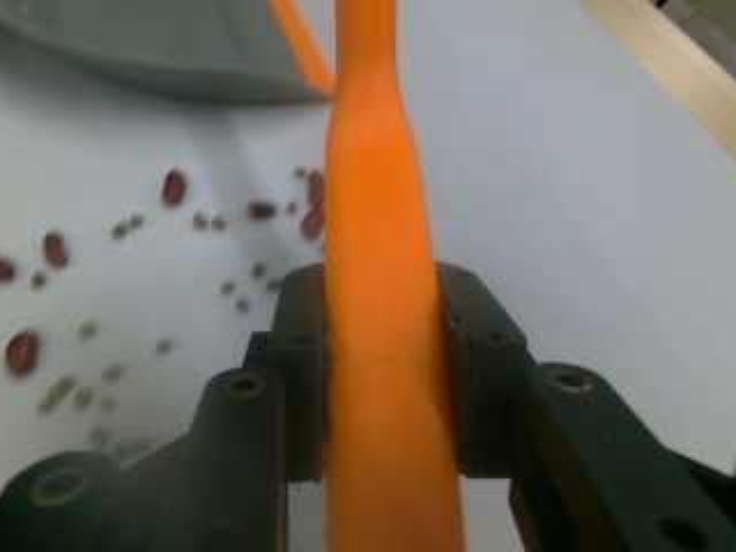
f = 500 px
A string stretched from the surface at column 709, row 143 to the surface at column 120, row 221 would measure 30 cm.
The depth of the surface at column 125, row 231 minus the depth of the surface at column 336, row 290 comes out to 9 cm.
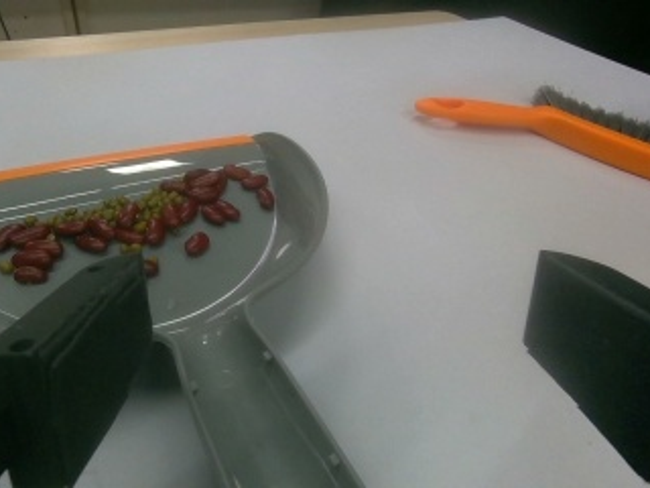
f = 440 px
A string stretched from the surface at column 427, row 271 to the surface at column 261, row 53 would measure 27 cm.
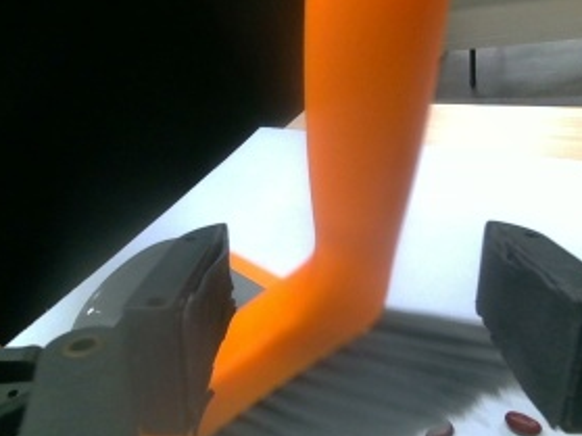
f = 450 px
A string stretched from the surface at column 163, row 278 to the surface at column 393, row 301 would measure 24 cm.
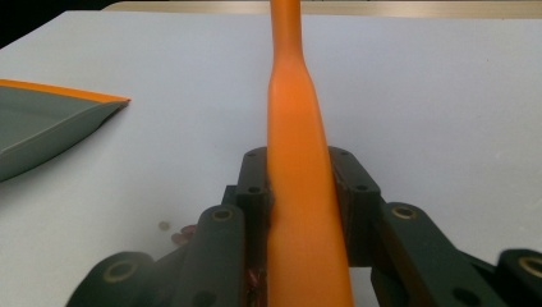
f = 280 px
A string stretched from the surface at column 372, row 92 to the surface at column 541, row 186 would measure 12 cm.
